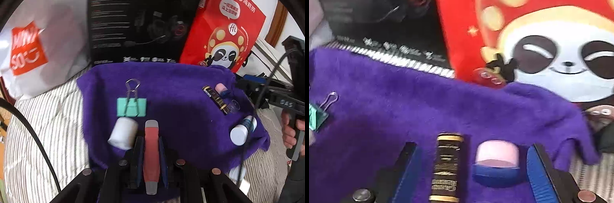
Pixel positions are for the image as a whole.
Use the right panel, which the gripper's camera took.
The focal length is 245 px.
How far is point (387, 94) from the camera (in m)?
0.25
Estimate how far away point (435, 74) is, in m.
0.23
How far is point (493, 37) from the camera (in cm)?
19.6
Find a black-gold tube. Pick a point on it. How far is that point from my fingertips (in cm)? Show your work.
Where the fingertips would meet: at (476, 153), depth: about 12.9 cm
Black-gold tube: at (446, 181), depth: about 18.4 cm
Ahead = object depth - fingertip depth = 18.4 - 12.9 = 5.5 cm
Right of the fingertips: about -2.3 cm
Down from the fingertips: about 4.0 cm
Straight-line distance = sqrt(ahead^2 + right^2 + down^2) = sqrt(5.5^2 + (-2.3)^2 + 4.0^2) = 7.2 cm
